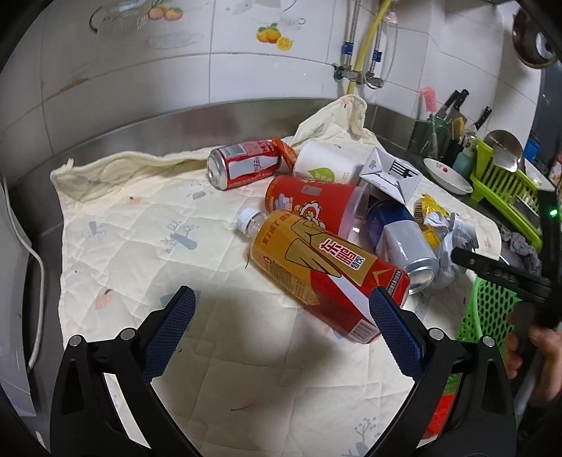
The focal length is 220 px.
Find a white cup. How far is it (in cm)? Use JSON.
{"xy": [326, 163], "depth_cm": 26.6}
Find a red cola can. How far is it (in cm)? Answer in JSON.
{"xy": [242, 163], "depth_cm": 30.8}
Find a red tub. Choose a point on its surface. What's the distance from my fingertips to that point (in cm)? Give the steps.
Where the fingertips would meet: pixel (282, 284), depth ~ 13.1 cm
Red tub: pixel (309, 203), depth ~ 23.3 cm
Forward = object depth - fingertip depth = 23.3 - 13.1 = 10.2 cm
Right of the fingertips ~ 2.9 cm
Down from the fingertips ~ -6.1 cm
Distance = sqrt(forward**2 + right**2 + down**2) = sqrt(10.2**2 + 2.9**2 + (-6.1)**2) = 12.2 cm
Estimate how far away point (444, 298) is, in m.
0.214
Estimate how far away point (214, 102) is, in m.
0.366
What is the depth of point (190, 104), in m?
0.339
